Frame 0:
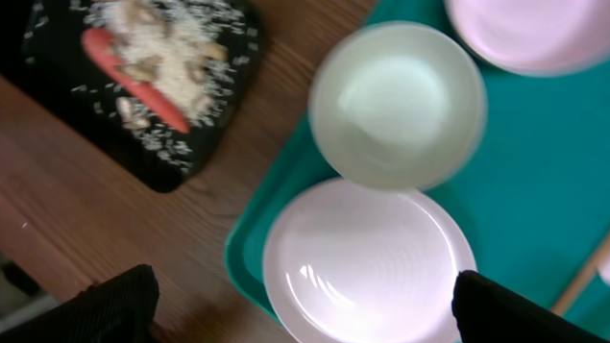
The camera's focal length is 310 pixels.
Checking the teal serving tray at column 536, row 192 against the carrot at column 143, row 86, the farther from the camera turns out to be the carrot.
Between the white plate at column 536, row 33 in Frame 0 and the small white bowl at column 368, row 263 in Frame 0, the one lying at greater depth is the small white bowl.
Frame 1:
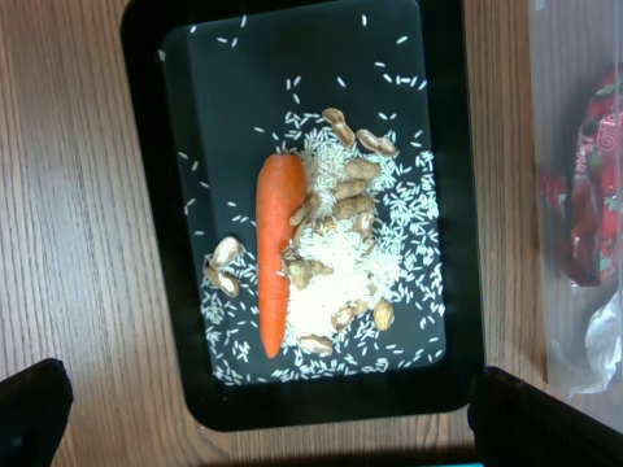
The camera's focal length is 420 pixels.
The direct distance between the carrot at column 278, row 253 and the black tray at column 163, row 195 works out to 87 millimetres.
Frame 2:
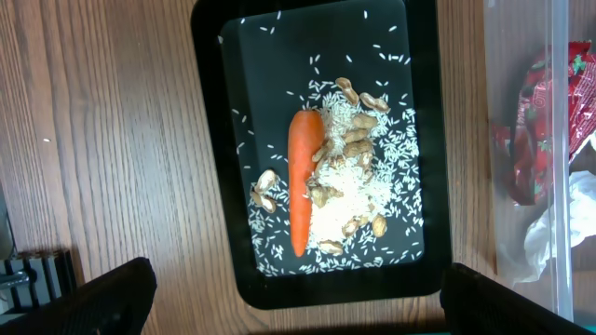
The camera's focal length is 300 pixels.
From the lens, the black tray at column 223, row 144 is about 283 millimetres away.
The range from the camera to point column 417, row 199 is 285 millimetres.
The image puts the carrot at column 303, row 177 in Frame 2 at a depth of 263 millimetres.
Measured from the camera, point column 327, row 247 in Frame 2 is 294 millimetres away.
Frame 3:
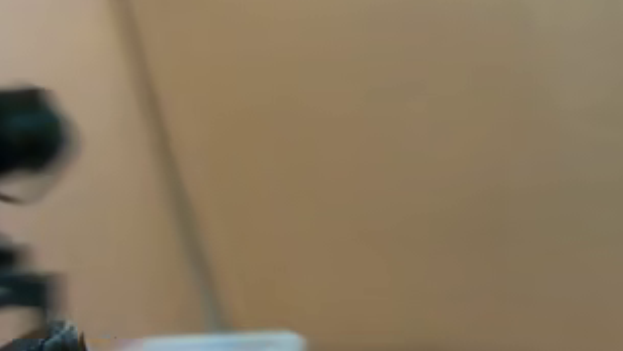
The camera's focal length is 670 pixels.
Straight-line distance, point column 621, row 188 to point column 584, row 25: 162 millimetres.
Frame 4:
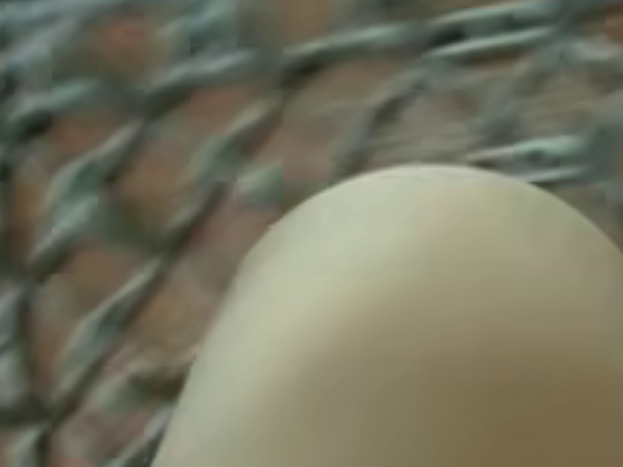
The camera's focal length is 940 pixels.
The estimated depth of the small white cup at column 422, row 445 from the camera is 77 millimetres.
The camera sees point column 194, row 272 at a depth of 361 millimetres.
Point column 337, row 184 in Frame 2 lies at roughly 267 millimetres from the camera.
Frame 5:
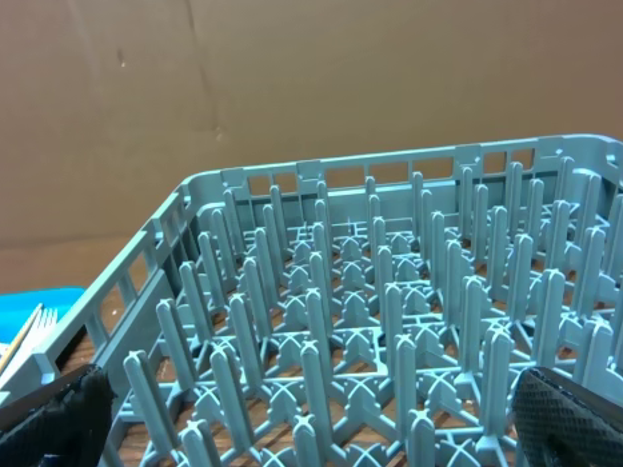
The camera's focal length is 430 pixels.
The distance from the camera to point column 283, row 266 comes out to 492 millimetres.
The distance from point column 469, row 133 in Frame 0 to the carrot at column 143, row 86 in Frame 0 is 283 millimetres.
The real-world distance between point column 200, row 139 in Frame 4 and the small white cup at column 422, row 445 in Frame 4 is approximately 297 millimetres.
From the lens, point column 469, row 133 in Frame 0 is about 216 millimetres away.
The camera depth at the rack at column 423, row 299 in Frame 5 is 396 millimetres.
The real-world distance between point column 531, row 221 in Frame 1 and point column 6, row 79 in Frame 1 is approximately 365 millimetres.
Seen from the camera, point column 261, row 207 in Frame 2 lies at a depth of 294 millimetres.
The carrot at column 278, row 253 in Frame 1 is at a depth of 263 millimetres.
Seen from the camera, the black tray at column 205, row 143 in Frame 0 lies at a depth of 309 millimetres.
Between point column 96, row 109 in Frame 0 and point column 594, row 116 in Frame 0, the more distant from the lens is point column 96, row 109 in Frame 0.
